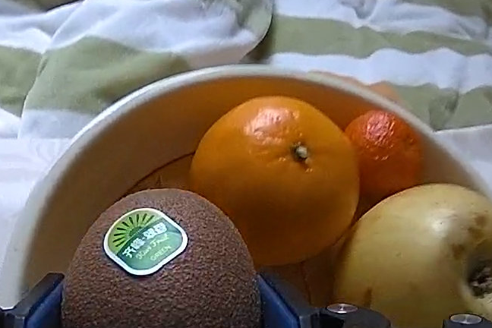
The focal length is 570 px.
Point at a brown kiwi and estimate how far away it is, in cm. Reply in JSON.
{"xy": [163, 299], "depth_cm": 11.7}
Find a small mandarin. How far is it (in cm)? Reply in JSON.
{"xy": [385, 152], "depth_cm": 19.6}
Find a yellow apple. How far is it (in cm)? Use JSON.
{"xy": [436, 266], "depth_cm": 14.9}
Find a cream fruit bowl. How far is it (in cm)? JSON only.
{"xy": [42, 212], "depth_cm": 16.7}
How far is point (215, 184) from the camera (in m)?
0.18
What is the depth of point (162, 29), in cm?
43.6
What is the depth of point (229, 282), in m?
0.12
